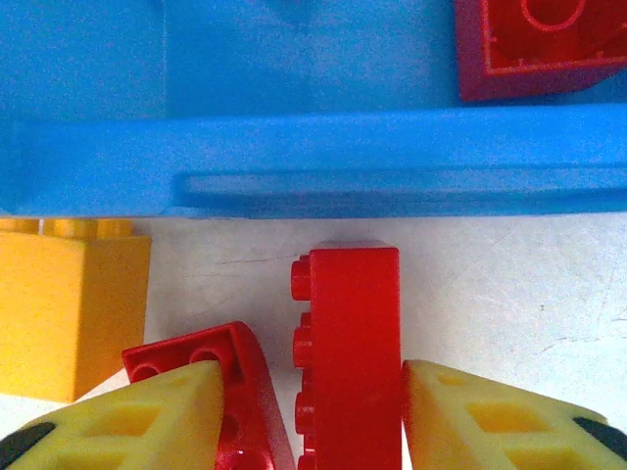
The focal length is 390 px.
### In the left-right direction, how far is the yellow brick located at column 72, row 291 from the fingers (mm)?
left 54

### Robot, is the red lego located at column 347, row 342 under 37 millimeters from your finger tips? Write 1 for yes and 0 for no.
1

